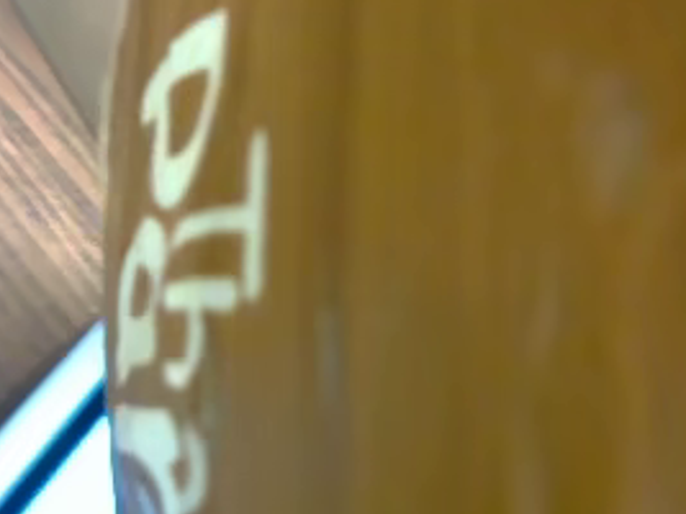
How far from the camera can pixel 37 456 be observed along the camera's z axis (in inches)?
7.34

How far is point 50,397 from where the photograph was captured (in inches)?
7.59

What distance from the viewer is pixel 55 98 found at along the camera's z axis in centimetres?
31.6

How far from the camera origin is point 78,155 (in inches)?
12.30

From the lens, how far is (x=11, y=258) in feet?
0.919

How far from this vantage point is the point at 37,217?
11.47 inches

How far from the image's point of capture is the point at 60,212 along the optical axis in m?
0.298

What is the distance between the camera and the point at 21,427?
18.5 centimetres

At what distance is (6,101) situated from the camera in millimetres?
303
